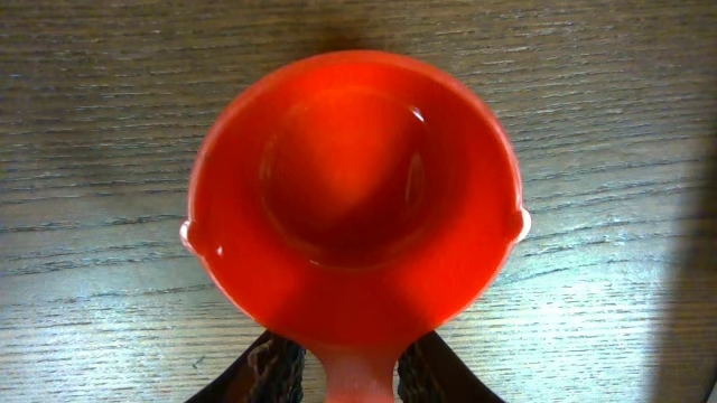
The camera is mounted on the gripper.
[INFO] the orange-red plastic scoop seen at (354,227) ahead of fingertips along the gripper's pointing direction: 1 cm.
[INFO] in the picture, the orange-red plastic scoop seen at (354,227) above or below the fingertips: Above.
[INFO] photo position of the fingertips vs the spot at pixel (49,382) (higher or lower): Higher.
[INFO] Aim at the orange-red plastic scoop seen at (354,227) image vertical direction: Up.
